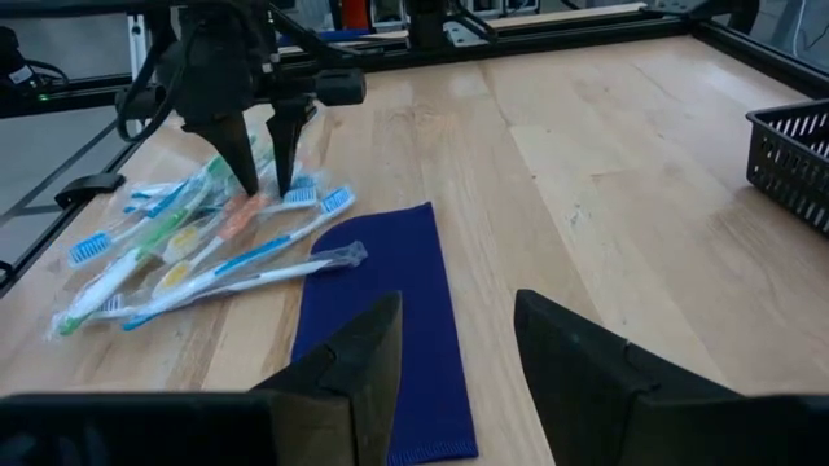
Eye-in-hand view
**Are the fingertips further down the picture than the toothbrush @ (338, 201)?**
yes

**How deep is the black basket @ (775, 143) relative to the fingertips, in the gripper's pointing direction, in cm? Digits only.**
19.2

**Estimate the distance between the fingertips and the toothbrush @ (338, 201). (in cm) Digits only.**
26.2

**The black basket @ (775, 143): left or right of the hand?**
right

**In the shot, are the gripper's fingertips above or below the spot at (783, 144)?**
below

